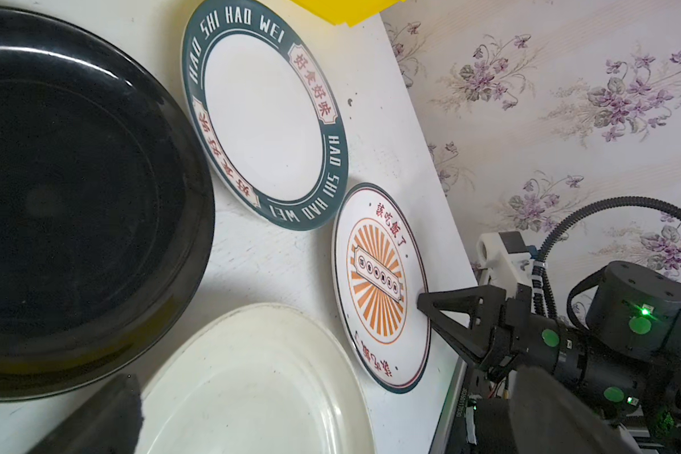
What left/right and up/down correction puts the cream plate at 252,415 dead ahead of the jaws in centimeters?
4.3 centimeters to the left, 12.9 centimeters down
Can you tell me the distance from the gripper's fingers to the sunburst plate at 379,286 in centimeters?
28.8 centimeters
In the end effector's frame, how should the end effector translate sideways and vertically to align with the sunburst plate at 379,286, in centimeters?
5.1 centimeters to the right, 17.2 centimeters down
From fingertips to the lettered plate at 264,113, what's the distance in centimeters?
23.6 centimeters
